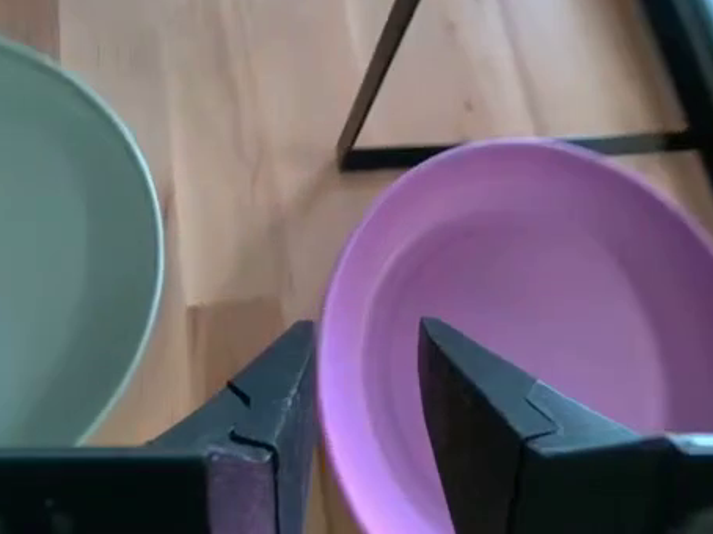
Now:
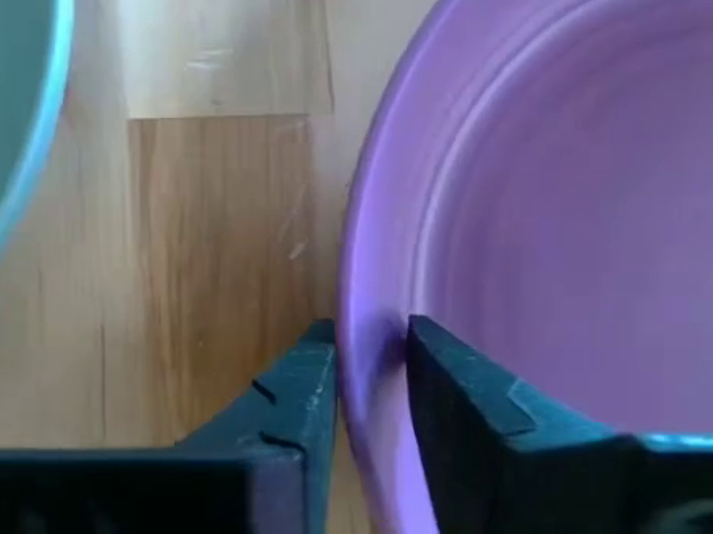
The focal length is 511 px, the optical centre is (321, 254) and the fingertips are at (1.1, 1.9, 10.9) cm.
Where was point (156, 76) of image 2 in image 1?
[199, 283]
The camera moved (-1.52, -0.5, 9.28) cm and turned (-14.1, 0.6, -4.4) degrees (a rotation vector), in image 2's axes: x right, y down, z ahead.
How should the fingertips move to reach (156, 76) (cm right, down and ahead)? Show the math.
Same point in image 1: (199, 283)
Lens distortion: small
With the camera's turn undone = (199, 283) rotated by (14.1, -0.6, 4.4) degrees = (194, 146)
Parallax in y = 146 − 76 = 70 px
Pixels from centre = 146 − 254 = -108 px
Depth = (focal length × move down − pixels from centre × move ahead) ÷ parallax = (511 × (-0.5) − (-108) × 9.28) ÷ 70 = (-255.5 − (-1002.24)) ÷ 70 = 746.74 ÷ 70 = 10.7 cm
Right of the camera = (x − centre x) × depth ÷ focal length = (156 − 321) × 10.7 ÷ 511 = -3.5 cm
Down from the camera = (y − centre y) × depth ÷ focal length = (76 − 254) × 10.7 ÷ 511 = -3.7 cm
Offset = (right, down, depth) − fingertips = (-3.5, -3.7, 10.7) − (1.1, 1.9, 10.9) = (-4.6, -5.6, -0.2) cm
Would closing now pinch that exact spot? no
